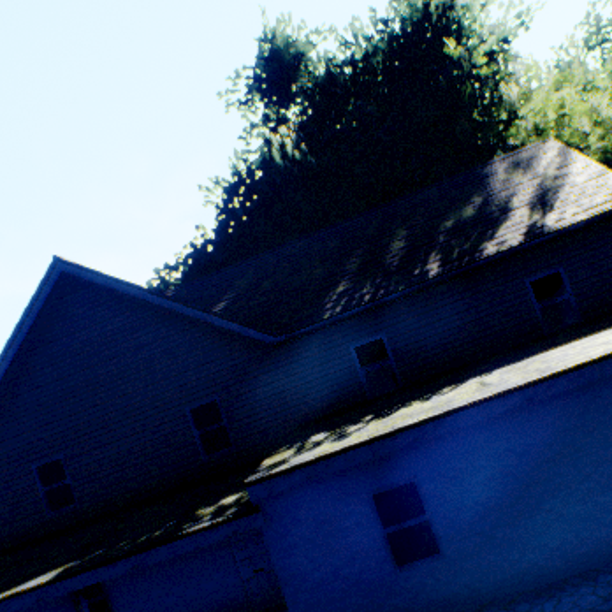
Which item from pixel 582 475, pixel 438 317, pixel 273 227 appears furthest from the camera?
pixel 273 227

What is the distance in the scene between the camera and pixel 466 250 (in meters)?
15.5

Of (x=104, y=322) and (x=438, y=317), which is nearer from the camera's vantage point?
(x=438, y=317)

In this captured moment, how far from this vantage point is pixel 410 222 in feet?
61.9

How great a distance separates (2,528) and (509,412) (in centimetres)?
1535

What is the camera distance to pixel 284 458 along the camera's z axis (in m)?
11.2

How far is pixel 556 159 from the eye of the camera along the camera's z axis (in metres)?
18.4

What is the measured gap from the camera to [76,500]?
16617mm

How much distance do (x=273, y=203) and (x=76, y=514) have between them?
22044 millimetres

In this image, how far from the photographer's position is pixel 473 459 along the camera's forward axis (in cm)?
943

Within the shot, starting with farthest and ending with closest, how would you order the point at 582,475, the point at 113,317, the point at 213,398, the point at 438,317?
the point at 113,317 → the point at 213,398 → the point at 438,317 → the point at 582,475

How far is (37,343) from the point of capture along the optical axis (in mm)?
17821

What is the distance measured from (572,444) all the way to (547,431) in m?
0.47

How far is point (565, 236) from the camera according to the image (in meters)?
14.5

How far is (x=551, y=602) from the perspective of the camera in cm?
787

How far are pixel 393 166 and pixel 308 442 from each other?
654 inches

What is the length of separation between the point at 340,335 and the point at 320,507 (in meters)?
6.37

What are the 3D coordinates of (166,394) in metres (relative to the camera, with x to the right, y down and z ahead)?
(-3.90, 2.63, 16.53)

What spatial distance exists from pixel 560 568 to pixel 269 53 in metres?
29.8

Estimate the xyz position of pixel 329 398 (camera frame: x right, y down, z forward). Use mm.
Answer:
(689, 2582, 15341)

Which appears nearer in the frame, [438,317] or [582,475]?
[582,475]

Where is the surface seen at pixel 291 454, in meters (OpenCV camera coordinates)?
(-0.29, 3.06, 11.29)

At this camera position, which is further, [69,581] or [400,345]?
[400,345]
